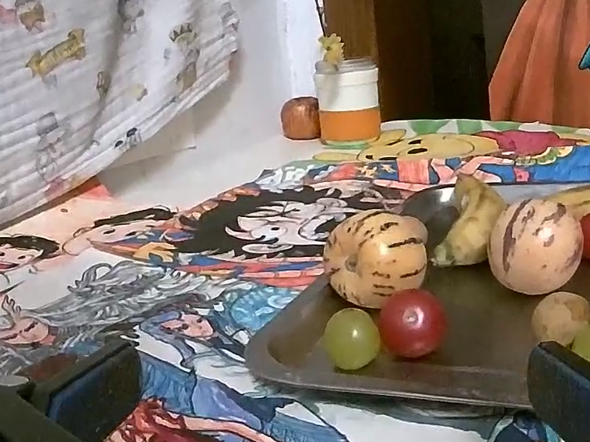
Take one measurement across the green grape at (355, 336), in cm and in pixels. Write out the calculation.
Physical span ≈ 2.5 cm
Edge pixels: (326, 352), (377, 326)
Span in pixels = √((377 - 326)² + (352 - 326)²) = 57 px
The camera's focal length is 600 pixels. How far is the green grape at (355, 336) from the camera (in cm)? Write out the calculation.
Depth = focal length · physical span / span in pixels = 600 · 2.5 / 57 = 26.3 cm
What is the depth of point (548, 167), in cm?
48.9
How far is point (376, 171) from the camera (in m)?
0.57
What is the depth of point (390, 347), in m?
0.25
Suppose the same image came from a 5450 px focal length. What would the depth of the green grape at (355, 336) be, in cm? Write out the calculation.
Depth = focal length · physical span / span in pixels = 5450 · 2.5 / 57 = 239.0 cm
